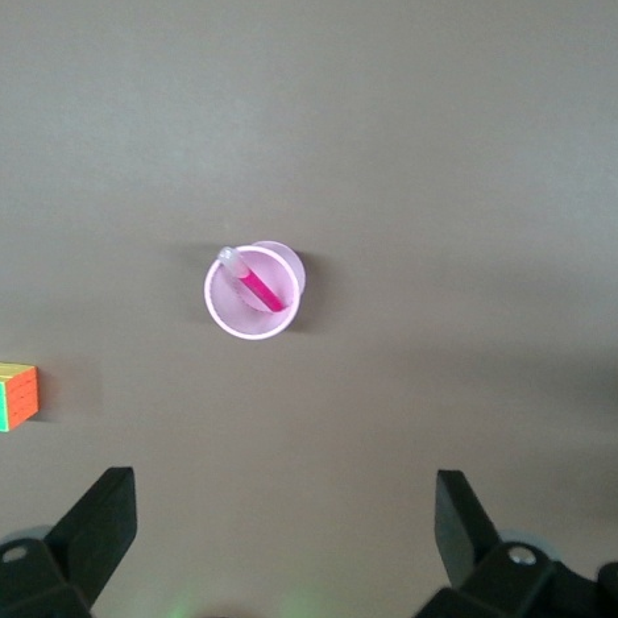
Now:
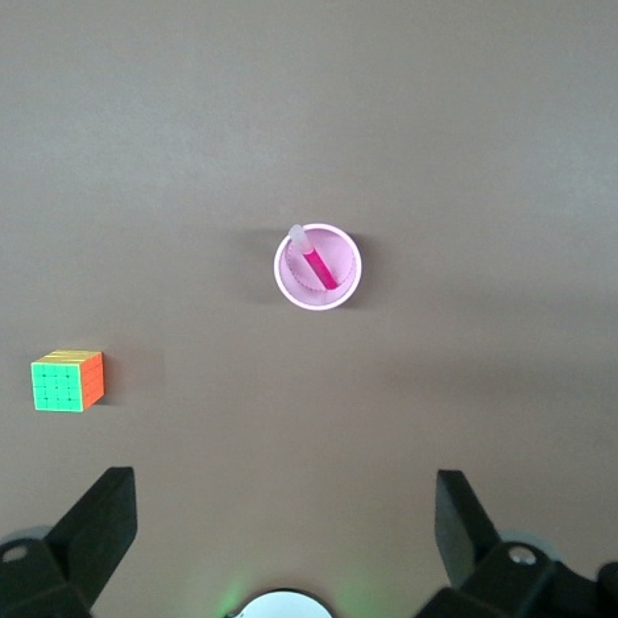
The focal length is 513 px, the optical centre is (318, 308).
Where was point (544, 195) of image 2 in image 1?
[513, 218]
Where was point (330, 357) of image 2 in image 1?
[275, 383]
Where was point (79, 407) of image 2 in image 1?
[4, 427]
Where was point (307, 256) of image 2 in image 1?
[243, 280]
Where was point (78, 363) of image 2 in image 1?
[4, 380]
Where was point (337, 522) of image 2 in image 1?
[281, 555]
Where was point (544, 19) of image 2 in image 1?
[519, 23]
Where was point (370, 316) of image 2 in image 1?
[320, 341]
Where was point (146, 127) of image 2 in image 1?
[82, 128]
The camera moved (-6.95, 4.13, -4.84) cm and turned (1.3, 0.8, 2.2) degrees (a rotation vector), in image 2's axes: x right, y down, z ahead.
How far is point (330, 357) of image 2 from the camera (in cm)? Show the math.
Match in image 1: (275, 383)
Lens distortion: small
Without the rotation = (275, 383) rotated by (-1.3, -0.8, -2.2) degrees = (271, 397)
Parallax in x = 271 - 330 = -59 px
Pixels from centre = 271 - 318 = -47 px
Depth = (focal length · move right - pixels from centre · move ahead) / parallax = (513 · (-6.95) - (-47) · (-4.84)) / (-59) = (-3565.35 - 227.48) / (-59) = -3792.83 / (-59) = 64.3 cm
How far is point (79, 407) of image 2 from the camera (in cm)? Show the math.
Match in image 1: (4, 427)
Lens distortion: small
Without the rotation = (4, 427) rotated by (-1.3, -0.8, -2.2) degrees = (-3, 453)
Parallax in x = -3 - 79 = -82 px
Pixels from centre = -3 - 318 = -321 px
Depth = (focal length · move right - pixels from centre · move ahead) / parallax = (513 · (-6.95) - (-321) · (-4.84)) / (-82) = (-3565.35 - 1553.64) / (-82) = -5118.99 / (-82) = 62.4 cm
